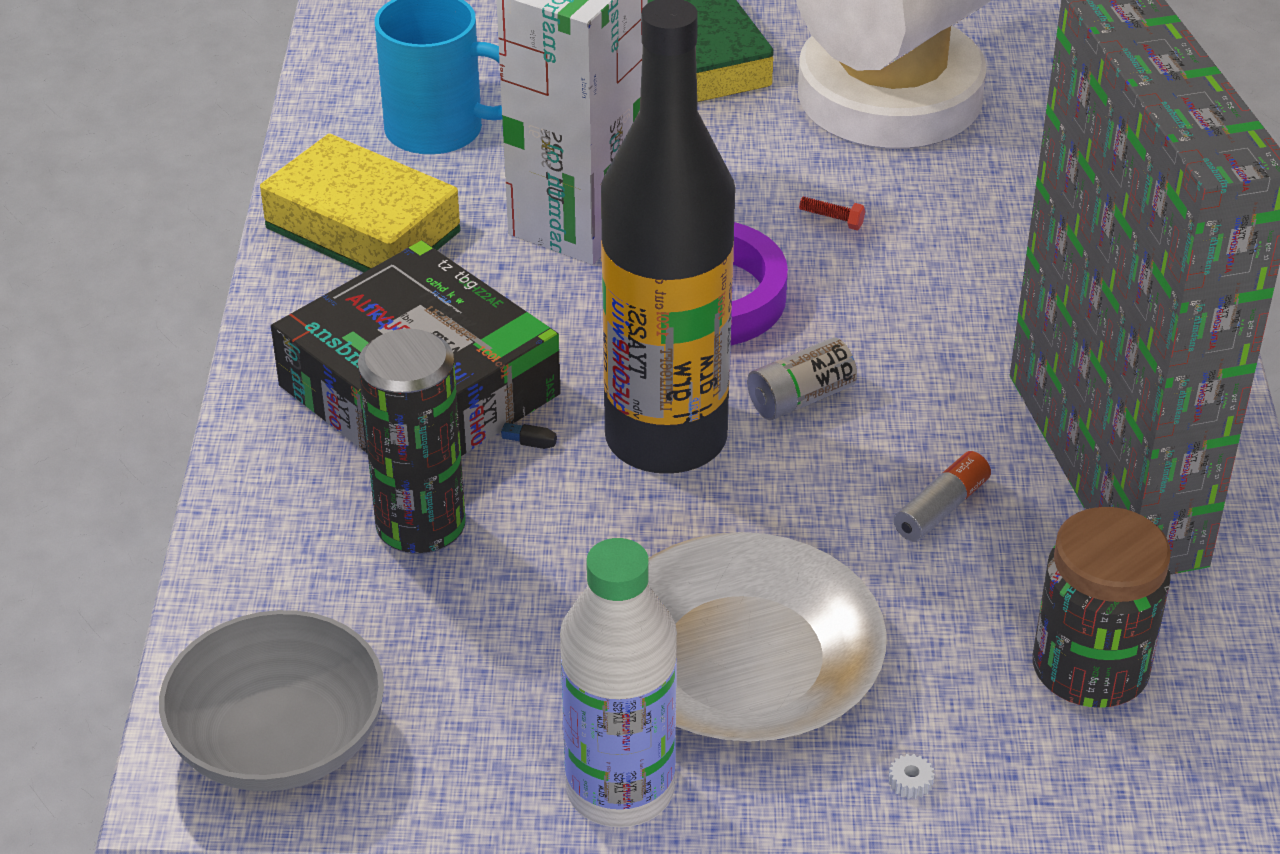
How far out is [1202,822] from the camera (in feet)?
4.03

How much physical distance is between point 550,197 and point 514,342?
0.16m

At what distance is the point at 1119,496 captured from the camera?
1.34 metres

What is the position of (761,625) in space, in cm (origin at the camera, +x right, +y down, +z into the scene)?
(6.9, 11.2, 132.6)

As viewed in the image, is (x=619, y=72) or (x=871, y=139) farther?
(x=871, y=139)

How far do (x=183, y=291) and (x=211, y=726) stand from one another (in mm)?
1355

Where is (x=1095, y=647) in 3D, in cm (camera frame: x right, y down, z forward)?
(24.2, 11.7, 124.7)

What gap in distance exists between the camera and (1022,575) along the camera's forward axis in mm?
1360

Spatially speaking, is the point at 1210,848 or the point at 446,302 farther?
the point at 446,302

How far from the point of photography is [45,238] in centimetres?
263.2

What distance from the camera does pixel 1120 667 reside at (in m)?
1.26

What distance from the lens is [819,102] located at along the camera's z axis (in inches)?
65.92

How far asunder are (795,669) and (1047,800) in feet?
0.51

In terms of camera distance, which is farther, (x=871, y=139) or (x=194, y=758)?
(x=871, y=139)

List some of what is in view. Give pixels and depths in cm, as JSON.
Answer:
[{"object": "gear", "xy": [912, 769], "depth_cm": 124.8}, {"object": "box", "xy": [439, 303], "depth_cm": 146.4}]

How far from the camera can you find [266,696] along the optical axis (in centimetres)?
128.8

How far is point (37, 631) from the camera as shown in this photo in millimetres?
2190

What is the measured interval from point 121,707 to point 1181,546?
111.4 cm
